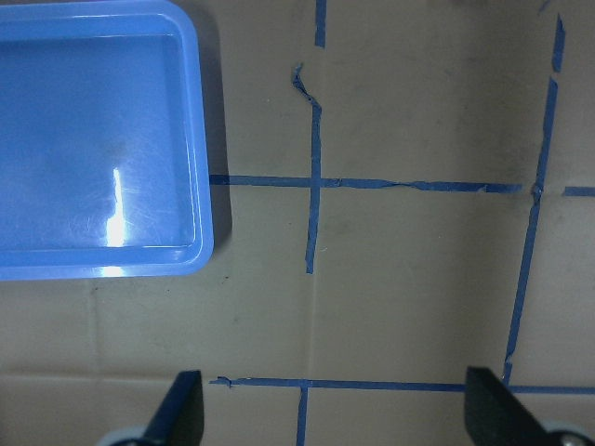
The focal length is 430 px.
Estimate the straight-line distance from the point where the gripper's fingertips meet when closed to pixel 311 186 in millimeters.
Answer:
311

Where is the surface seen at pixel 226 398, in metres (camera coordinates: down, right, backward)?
(0.213, -0.091, -0.512)

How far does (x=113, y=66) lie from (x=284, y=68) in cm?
16.9

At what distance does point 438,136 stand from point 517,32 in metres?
0.124

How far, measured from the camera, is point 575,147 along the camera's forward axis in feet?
1.468

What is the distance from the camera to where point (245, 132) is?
442 millimetres

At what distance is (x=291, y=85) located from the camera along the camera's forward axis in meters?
0.432

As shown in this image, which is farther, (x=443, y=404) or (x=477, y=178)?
(x=443, y=404)

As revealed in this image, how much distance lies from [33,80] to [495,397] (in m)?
0.484

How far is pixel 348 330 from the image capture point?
0.493 m

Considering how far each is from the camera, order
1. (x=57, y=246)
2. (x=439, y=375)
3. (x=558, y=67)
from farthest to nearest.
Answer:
(x=439, y=375), (x=57, y=246), (x=558, y=67)

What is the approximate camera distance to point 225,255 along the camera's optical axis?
1.549 feet

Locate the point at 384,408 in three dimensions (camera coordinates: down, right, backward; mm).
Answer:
(227, 98, -517)

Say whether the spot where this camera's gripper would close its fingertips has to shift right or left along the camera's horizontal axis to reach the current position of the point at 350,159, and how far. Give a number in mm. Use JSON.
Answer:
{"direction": "right", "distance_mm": 39}

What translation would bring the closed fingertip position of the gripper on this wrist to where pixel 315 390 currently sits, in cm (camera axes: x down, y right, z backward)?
(14.3, 0.4, -35.1)

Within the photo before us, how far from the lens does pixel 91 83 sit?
429mm

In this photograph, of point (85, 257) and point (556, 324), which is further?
point (556, 324)

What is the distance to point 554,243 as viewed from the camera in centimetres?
47.1

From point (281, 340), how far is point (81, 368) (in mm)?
238

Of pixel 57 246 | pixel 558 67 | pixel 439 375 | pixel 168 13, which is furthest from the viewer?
pixel 439 375

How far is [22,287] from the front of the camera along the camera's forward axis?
1.572ft

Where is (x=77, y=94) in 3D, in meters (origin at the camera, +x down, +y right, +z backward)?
(-0.127, -0.227, -0.431)

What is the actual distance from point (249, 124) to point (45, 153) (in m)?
0.215

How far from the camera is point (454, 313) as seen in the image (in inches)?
19.26

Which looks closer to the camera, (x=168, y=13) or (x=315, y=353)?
(x=168, y=13)

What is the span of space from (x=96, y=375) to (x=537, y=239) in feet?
1.730

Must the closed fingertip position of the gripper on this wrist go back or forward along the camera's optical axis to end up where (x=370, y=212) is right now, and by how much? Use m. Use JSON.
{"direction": "forward", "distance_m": 0.302}
